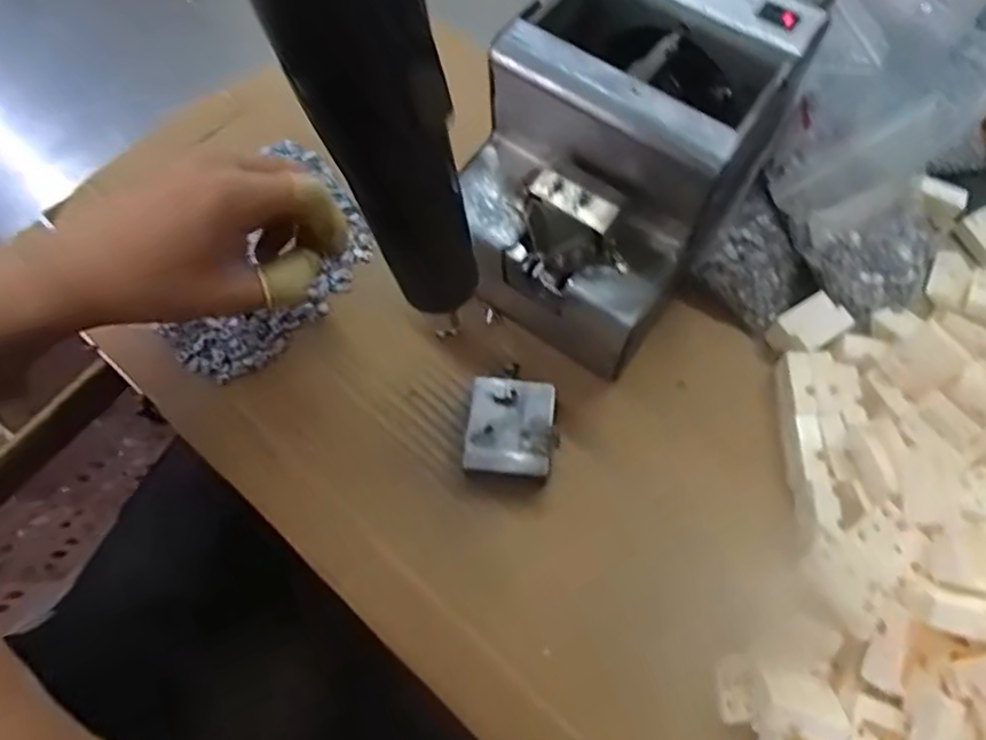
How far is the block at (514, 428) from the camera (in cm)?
36.9
